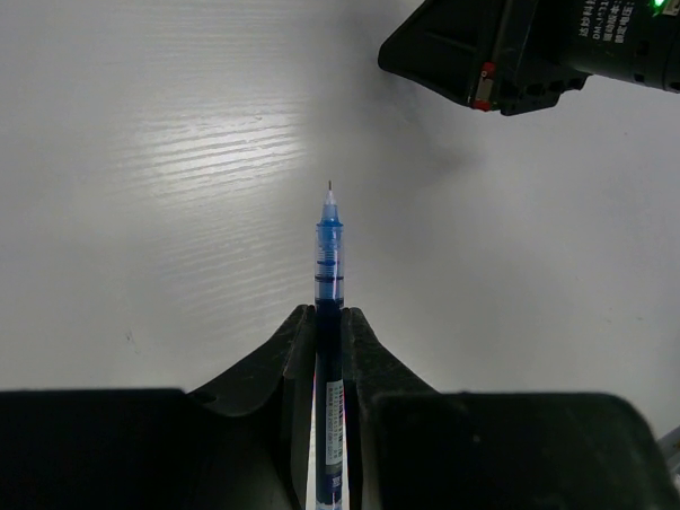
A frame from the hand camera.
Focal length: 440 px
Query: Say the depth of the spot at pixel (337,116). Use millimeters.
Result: Around 248mm
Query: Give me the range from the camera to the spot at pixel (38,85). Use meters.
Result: Around 0.191m
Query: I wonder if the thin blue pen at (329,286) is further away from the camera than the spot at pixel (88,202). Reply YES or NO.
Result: NO
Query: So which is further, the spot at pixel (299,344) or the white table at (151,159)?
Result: The white table at (151,159)
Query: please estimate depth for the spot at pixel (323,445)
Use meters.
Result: Around 0.145m
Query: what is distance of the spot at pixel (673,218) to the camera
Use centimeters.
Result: Around 36.7cm
